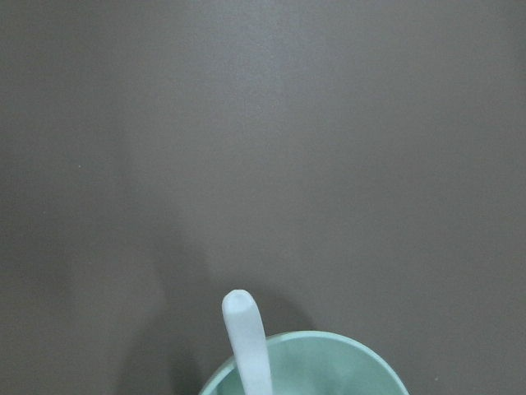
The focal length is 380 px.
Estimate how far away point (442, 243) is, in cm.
29.6
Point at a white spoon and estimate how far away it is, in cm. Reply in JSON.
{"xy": [242, 317], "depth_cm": 21.8}
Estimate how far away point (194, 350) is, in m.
0.24
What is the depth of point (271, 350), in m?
0.22
